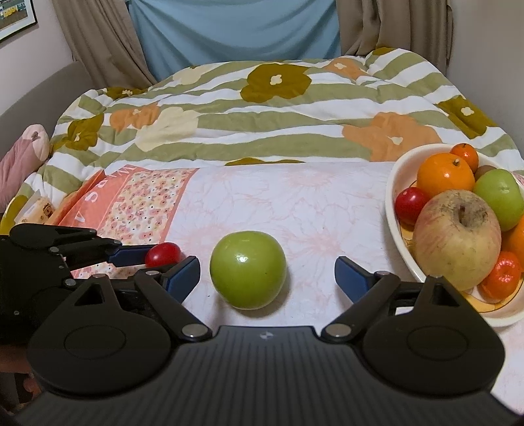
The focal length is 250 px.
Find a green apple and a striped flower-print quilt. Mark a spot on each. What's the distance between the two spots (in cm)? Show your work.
Green apple: pixel (248, 269), depth ≈ 15.2 cm
Striped flower-print quilt: pixel (262, 108), depth ≈ 72.8 cm
Difference in the image plane ≈ 33.4 cm
Depth difference = 72.8 − 15.2 = 57.6 cm
Straight-line distance = √(difference in the image plane² + depth difference²) = √(33.4² + 57.6²) = 66.6 cm
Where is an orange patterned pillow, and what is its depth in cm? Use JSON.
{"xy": [131, 203], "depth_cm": 28.1}
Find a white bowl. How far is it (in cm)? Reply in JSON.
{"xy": [395, 183], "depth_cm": 19.7}
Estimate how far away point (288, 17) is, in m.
1.058
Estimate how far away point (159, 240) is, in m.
0.234
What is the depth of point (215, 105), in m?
0.799
